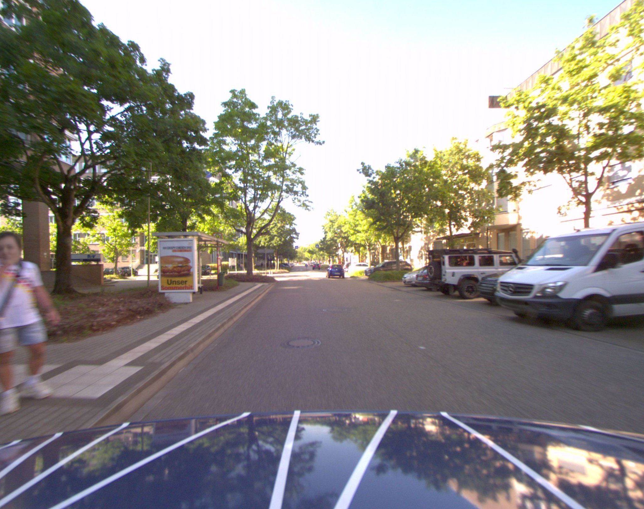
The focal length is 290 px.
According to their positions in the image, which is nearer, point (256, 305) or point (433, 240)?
point (256, 305)

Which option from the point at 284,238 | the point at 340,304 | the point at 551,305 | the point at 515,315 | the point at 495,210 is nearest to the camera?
the point at 551,305

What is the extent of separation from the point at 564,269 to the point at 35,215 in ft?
85.3

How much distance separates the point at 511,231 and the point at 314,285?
18.0 metres

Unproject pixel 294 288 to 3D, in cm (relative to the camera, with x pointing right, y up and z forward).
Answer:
(-184, -225, 1842)

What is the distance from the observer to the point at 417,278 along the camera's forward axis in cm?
1568

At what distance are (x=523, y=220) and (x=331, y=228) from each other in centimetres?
3173

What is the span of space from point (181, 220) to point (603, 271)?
19.8 meters

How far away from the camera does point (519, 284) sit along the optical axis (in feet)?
24.0

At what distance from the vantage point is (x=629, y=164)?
57.7 ft

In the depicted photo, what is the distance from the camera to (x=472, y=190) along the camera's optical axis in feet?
81.3

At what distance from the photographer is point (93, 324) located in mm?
5423

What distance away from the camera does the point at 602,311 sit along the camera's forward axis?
22.2ft

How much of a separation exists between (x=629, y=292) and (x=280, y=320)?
8.02m

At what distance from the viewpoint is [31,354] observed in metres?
2.51

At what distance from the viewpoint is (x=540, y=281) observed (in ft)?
23.0

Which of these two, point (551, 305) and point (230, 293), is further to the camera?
point (230, 293)

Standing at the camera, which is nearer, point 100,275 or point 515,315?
point 515,315

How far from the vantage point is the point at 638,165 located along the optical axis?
1697 cm

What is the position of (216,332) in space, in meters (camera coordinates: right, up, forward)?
(-2.49, -1.80, 6.39)

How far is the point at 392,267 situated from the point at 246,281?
13509mm

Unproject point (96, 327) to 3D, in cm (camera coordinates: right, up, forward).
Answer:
(-462, -149, 536)

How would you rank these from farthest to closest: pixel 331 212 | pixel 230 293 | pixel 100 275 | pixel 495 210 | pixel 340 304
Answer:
1. pixel 331 212
2. pixel 495 210
3. pixel 100 275
4. pixel 230 293
5. pixel 340 304
